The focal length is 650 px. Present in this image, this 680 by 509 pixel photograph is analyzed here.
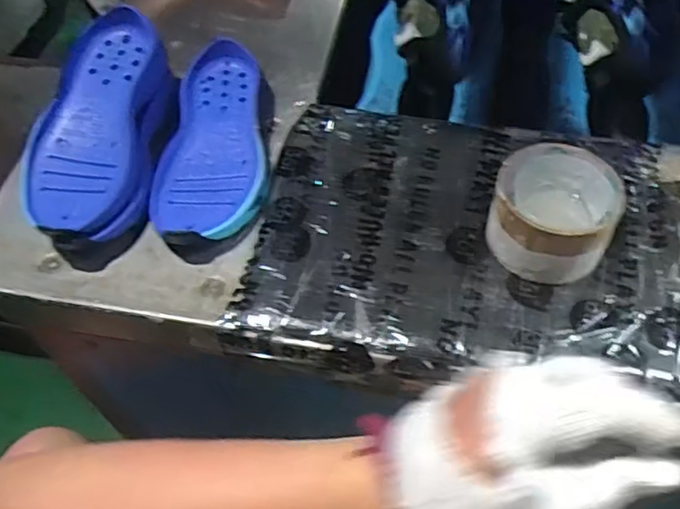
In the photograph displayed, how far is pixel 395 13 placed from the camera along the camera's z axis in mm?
695

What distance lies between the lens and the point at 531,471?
0.905ft

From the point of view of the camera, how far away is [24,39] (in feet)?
5.240

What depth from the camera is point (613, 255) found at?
466mm

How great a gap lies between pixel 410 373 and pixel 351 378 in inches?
1.75

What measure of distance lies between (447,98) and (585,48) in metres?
0.148

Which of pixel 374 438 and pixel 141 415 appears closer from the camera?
pixel 374 438

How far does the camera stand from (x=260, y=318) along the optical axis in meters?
0.447

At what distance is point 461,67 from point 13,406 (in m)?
1.273

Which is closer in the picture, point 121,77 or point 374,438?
point 374,438

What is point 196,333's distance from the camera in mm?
460

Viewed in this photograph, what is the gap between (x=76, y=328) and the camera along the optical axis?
52.7 cm

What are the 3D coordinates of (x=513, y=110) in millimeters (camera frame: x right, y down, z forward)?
(327, -271, 1217)

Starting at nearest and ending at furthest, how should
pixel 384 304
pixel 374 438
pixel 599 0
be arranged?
pixel 374 438, pixel 384 304, pixel 599 0

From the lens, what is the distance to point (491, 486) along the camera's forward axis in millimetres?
275

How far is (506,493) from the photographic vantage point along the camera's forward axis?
0.274 metres

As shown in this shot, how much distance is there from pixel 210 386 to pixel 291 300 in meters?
0.145

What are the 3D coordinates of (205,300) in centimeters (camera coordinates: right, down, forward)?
(-9.6, 3.3, 46.4)

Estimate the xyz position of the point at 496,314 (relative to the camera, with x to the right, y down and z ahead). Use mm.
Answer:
(108, 41, 445)

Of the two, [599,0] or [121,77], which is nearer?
[121,77]

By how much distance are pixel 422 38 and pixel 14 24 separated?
131.7cm

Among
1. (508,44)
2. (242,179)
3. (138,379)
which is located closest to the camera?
(242,179)

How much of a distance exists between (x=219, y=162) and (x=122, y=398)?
242mm
